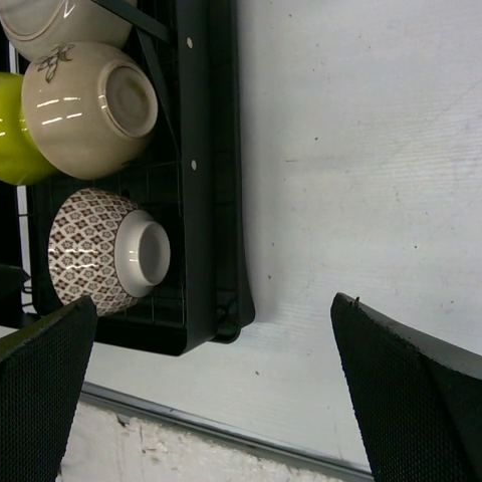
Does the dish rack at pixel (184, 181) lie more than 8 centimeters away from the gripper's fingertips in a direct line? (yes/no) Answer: yes
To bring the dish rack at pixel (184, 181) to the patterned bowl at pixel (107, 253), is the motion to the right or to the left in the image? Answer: left
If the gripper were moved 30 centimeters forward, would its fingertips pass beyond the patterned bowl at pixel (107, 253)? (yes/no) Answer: yes
